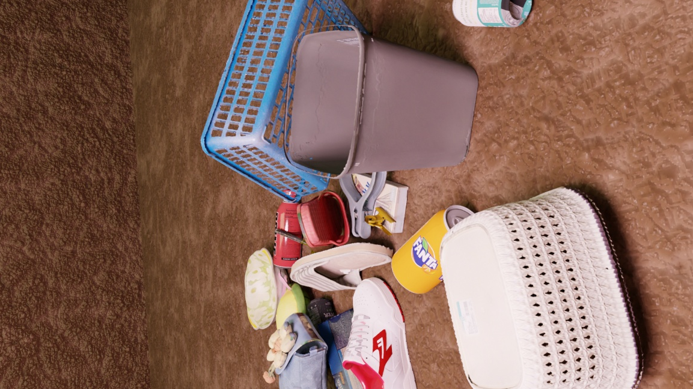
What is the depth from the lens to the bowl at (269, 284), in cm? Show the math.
Edges: (263, 247), (269, 325)
Actual size across the view ≈ 19.2 cm
Size in pixels = √((269 − 263)² + (325 − 247)²) = 78 px
Focal length ≈ 550 px
Depth = focal length × actual size / size in pixels = 550 × 19.2 / 78 = 135.4 cm
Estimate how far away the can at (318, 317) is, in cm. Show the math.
Edges: (308, 303), (333, 363)
Actual size across the view ≈ 13.0 cm
Size in pixels = √((333 − 308)² + (363 − 303)²) = 65 px
Depth = focal length × actual size / size in pixels = 550 × 13.0 / 65 = 110.0 cm
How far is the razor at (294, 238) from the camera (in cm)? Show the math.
Edges: (274, 230), (308, 242)
Actual size across the view ≈ 7.9 cm
Size in pixels = √((308 − 274)² + (242 − 230)²) = 36 px
Depth = focal length × actual size / size in pixels = 550 × 7.9 / 36 = 120.7 cm
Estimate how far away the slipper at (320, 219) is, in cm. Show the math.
Edges: (324, 191), (324, 246)
Actual size across the view ≈ 9.9 cm
Size in pixels = 246 − 191 = 55 px
Depth = focal length × actual size / size in pixels = 550 × 9.9 / 55 = 99.0 cm
